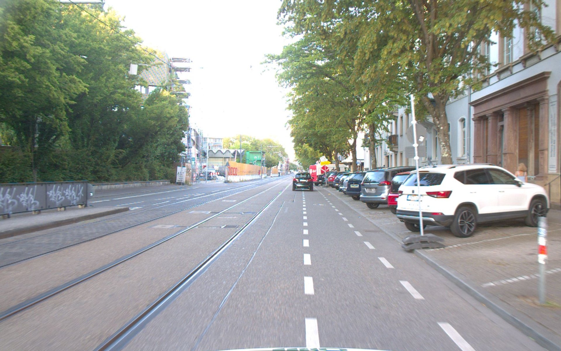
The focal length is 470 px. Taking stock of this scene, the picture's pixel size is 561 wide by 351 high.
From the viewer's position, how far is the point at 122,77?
37200mm

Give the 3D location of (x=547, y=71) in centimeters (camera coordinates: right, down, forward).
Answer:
(945, -348, 1699)

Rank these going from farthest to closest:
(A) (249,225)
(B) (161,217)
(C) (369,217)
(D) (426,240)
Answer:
(C) (369,217) > (B) (161,217) > (A) (249,225) > (D) (426,240)

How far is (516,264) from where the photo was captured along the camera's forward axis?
7.48 metres

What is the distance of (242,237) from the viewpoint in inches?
411

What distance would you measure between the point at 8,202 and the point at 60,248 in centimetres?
587

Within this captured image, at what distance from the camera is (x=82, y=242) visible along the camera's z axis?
9.72m

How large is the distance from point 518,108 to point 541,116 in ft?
9.35

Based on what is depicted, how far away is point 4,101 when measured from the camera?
918 inches

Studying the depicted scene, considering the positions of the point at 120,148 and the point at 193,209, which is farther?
the point at 120,148

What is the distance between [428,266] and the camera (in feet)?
26.1

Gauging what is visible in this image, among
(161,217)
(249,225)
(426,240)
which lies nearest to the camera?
(426,240)

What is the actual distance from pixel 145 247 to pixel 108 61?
1184 inches

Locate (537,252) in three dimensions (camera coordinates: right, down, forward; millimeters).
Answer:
(4409, 1332, 8252)

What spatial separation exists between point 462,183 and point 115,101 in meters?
28.6

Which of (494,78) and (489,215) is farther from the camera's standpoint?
(494,78)

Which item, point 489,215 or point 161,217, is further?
point 161,217

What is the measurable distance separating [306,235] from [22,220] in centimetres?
757

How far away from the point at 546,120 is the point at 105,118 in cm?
2845

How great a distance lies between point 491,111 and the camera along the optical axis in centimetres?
2208

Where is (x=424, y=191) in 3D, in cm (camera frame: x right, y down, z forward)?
(328, 41, 1106)

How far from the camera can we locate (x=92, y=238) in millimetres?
10209

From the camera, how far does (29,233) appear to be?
36.5 feet
